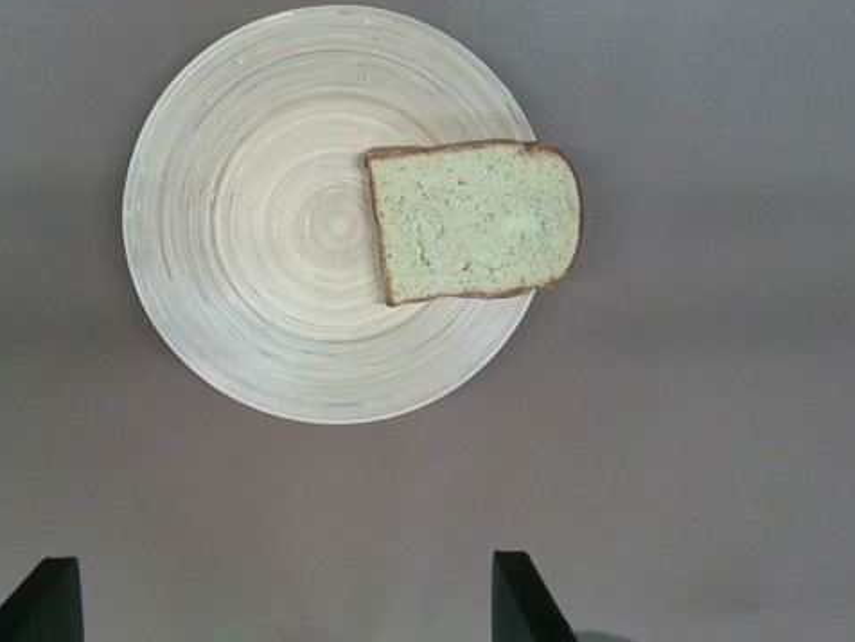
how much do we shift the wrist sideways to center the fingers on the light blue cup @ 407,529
Not found.

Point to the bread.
476,218

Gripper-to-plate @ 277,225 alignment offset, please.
Left: 1.3 inches, up: 3.5 inches.

